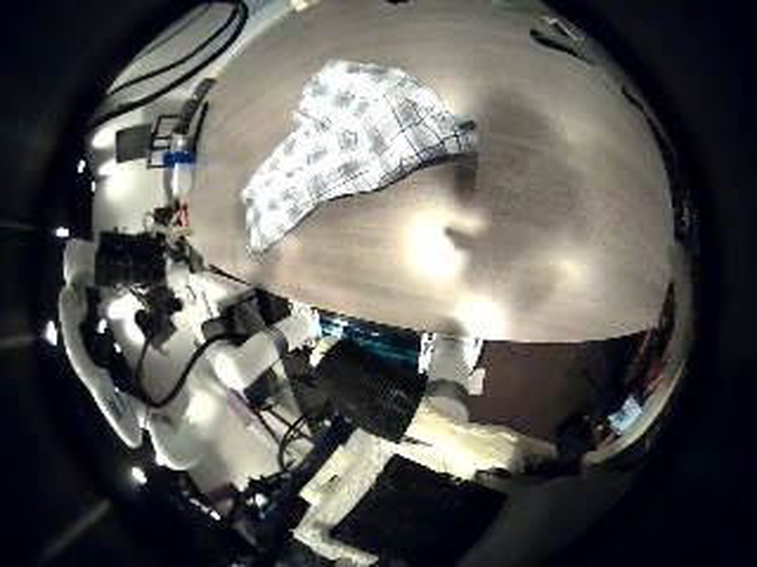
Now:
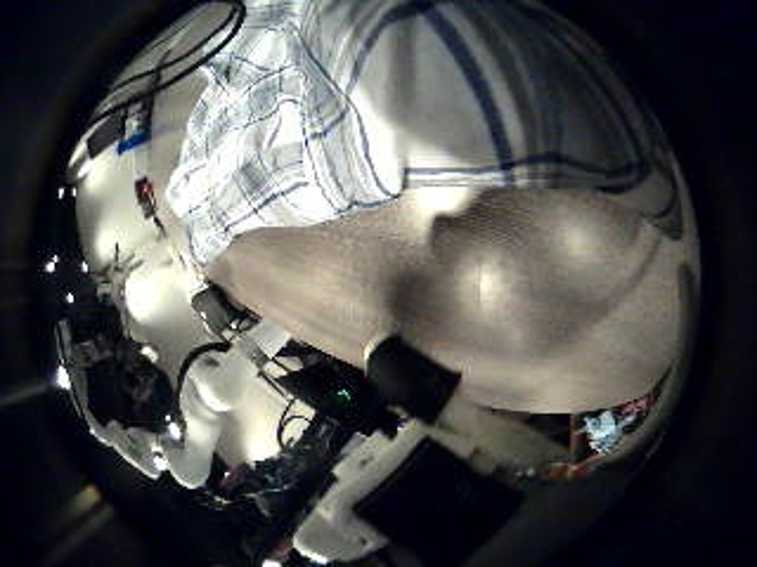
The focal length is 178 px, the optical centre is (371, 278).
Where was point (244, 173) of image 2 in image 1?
[344, 167]
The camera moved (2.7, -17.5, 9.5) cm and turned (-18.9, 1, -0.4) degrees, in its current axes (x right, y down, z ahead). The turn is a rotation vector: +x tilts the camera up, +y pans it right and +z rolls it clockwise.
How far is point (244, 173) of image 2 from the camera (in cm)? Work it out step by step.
Same point in image 1: (344, 167)
Lens distortion: too large to triangulate
Depth by eye ≈ 7.5 cm
